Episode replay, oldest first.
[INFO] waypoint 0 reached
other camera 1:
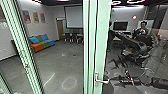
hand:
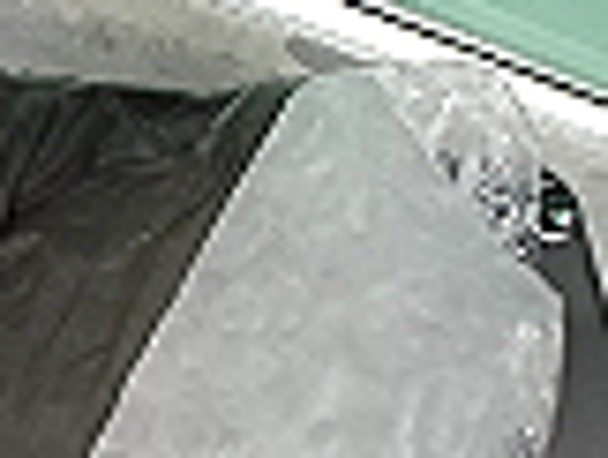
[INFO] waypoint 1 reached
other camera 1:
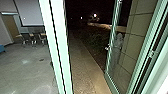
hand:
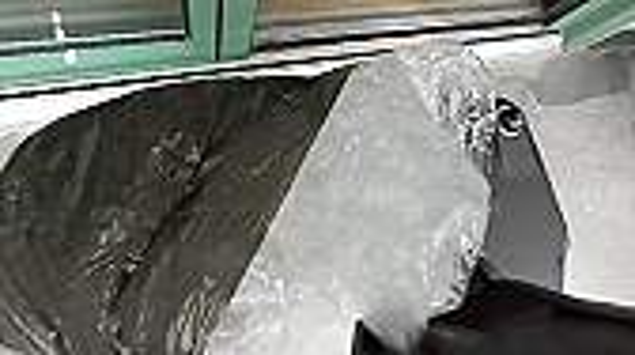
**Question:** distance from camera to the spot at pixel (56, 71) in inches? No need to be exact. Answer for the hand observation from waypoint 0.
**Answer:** Approximately 27 inches.

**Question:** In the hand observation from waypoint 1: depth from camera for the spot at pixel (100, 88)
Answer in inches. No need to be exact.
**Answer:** Approximately 27 inches.

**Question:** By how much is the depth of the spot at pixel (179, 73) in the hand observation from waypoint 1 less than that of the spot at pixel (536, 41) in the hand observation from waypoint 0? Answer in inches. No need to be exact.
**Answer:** 12 inches.

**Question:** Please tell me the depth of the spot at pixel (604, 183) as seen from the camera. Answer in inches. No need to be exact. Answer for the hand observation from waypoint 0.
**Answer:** Approximately 41 inches.

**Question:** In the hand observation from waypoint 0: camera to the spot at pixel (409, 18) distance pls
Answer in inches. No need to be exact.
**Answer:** Approximately 38 inches.

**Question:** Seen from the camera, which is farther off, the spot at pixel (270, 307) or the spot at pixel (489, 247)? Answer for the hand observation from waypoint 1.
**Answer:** The spot at pixel (489, 247).

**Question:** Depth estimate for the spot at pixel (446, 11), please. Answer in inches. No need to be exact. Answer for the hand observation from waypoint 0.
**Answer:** Approximately 38 inches.

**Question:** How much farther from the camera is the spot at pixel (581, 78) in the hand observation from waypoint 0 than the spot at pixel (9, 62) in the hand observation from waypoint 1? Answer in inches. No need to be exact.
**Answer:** 20 inches.

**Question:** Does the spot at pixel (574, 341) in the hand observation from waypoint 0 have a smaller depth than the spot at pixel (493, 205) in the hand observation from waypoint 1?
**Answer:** No.

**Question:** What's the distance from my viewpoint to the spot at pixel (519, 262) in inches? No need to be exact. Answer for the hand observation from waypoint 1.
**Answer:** Approximately 21 inches.

